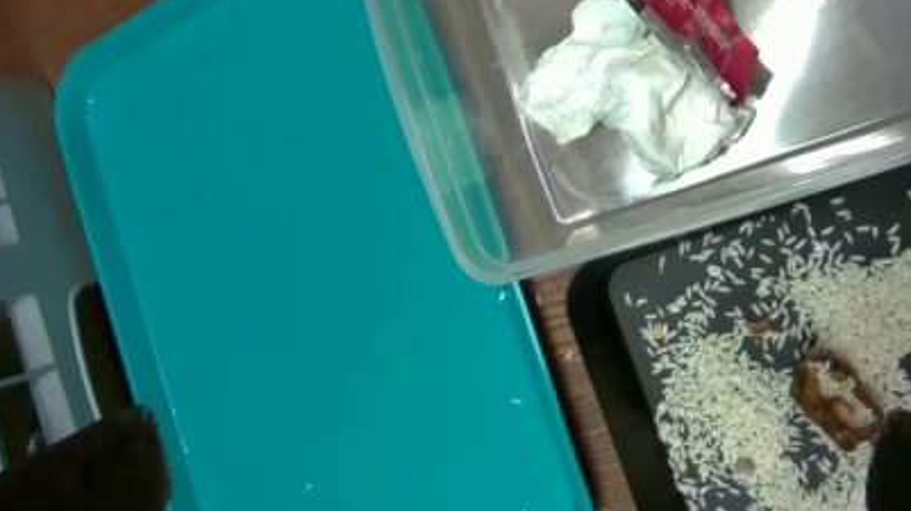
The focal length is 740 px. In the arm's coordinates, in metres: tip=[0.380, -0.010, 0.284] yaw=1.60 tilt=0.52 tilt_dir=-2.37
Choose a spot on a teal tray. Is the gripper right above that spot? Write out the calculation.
Teal tray: at (341, 378)
Where the gripper would land: (727, 223)
Offset right in the image ≈ -0.227 m
Offset up in the image ≈ -0.107 m
Image right, in the arm's axes = (cos(yaw), sin(yaw)) = (cos(1.60), sin(1.60)) = (-0.029, 1.000)
Image up, in the arm's axes = (-sin(yaw), cos(yaw)) = (-1.000, -0.029)
Move = offset right · image right + offset up · image up = -0.227 · (-0.029, 1.000) + (-0.107) · (-1.000, -0.029) = (0.114, -0.224) m
Goal = tip + move = (0.380, -0.010) + (0.114, -0.224) = (0.494, -0.234) m
Distance to move = √(0.114² + (-0.224)²) = 0.251 m
Lined up (within 0.02 m)? 0.251 ≥ 0.02, so no
